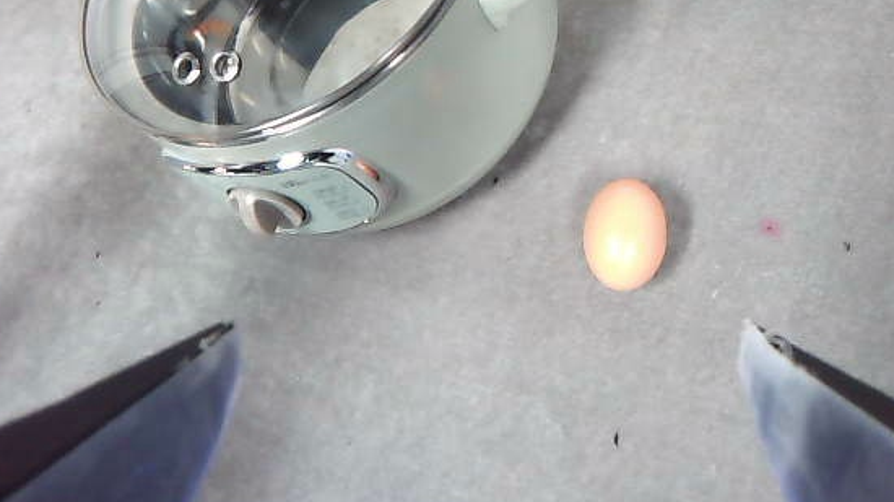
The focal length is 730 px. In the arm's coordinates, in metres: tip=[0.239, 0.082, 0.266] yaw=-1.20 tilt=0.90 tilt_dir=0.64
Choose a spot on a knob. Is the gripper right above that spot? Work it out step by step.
Knob: at (269, 212)
Going straight down, the gripper lands at: (665, 495)
Error right in the picture ≈ -0.177 m
Error up in the picture ≈ 0.128 m
Picture right, in the arm's axes = (cos(yaw), sin(yaw)) = (cos(-1.20), sin(-1.20)) = (0.362, -0.932)
Picture up, in the arm's axes = (-sin(yaw), cos(yaw)) = (0.932, 0.362)
Move = error right × picture right + error up × picture up = -0.177 × (0.362, -0.932) + 0.128 × (0.932, 0.362) = (0.055, 0.211) m
New position = tip + move = (0.239, 0.082) + (0.055, 0.211) = (0.294, 0.293) m
Length of the move = √(0.055² + 0.211²) = 0.218 m
Lined up (within 0.02 m)? 0.218 ≥ 0.02, so no
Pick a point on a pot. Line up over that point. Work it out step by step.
Pot: at (334, 56)
Going straight down, the gripper lands at: (665, 495)
Error right in the picture ≈ -0.190 m
Error up in the picture ≈ 0.273 m
Picture right, in the arm's axes = (cos(yaw), sin(yaw)) = (cos(-1.20), sin(-1.20)) = (0.362, -0.932)
Picture up, in the arm's axes = (-sin(yaw), cos(yaw)) = (0.932, 0.362)
Move = error right × picture right + error up × picture up = -0.190 × (0.362, -0.932) + 0.273 × (0.932, 0.362) = (0.186, 0.276) m
New position = tip + move = (0.239, 0.082) + (0.186, 0.276) = (0.425, 0.358) m
Length of the move = √(0.186² + 0.276²) = 0.333 m
Lined up before the move (within 0.02 m)? 0.333 ≥ 0.02, so no
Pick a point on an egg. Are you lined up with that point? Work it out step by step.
Egg: at (626, 223)
Going straight down, the gripper lands at: (665, 495)
Error right in the picture ≈ -0.004 m
Error up in the picture ≈ 0.123 m
Picture right, in the arm's axes = (cos(yaw), sin(yaw)) = (cos(-1.20), sin(-1.20)) = (0.362, -0.932)
Picture up, in the arm's axes = (-sin(yaw), cos(yaw)) = (0.932, 0.362)
Move = error right × picture right + error up × picture up = -0.004 × (0.362, -0.932) + 0.123 × (0.932, 0.362) = (0.113, 0.048) m
New position = tip + move = (0.239, 0.082) + (0.113, 0.048) = (0.352, 0.130) m
Length of the move = √(0.113² + 0.048²) = 0.123 m
Lined up (within 0.02 m)? 0.123 ≥ 0.02, so no
